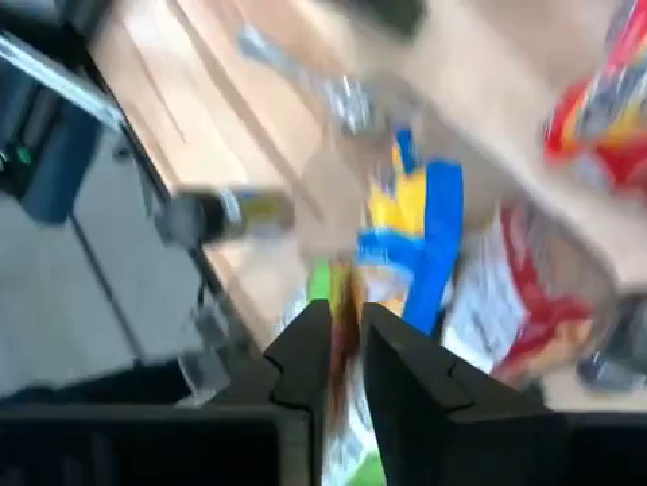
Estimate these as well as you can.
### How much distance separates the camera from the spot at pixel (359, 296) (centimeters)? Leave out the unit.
24

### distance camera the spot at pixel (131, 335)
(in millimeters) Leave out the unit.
1969

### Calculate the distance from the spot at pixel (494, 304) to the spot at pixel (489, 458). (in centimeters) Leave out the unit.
16

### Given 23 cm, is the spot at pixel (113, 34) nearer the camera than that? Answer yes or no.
no

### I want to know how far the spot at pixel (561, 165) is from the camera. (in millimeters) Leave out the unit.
272

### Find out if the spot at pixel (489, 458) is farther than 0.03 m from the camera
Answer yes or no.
yes

